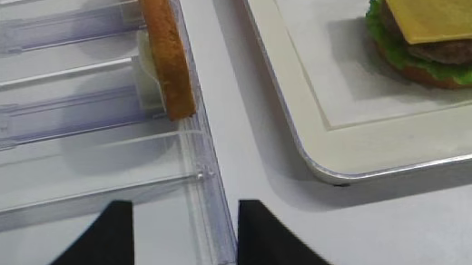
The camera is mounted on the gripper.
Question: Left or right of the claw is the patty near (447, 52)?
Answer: I'd say right.

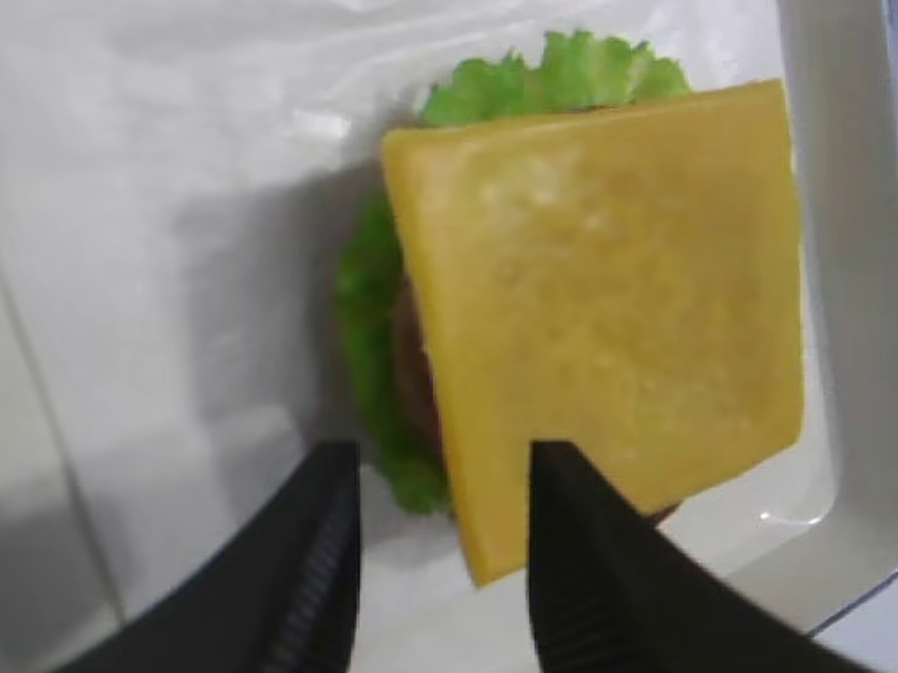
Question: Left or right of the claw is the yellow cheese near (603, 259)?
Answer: I'd say right.

